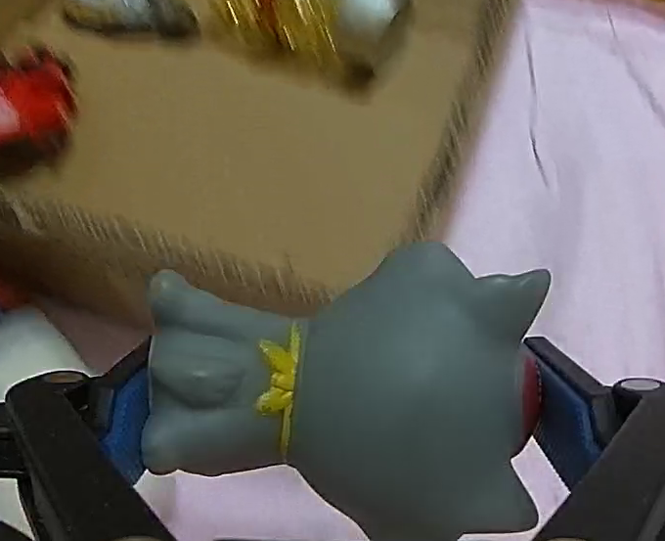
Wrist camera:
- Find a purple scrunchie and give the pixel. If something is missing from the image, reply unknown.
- unknown
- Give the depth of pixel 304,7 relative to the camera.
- It's roughly 31.0 cm from the lens.
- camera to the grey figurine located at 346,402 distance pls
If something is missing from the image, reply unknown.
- About 11.1 cm from the camera.
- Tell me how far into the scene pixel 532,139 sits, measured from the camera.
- The depth is 32.2 cm.
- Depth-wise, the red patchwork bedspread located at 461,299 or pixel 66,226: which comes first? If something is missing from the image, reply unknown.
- unknown
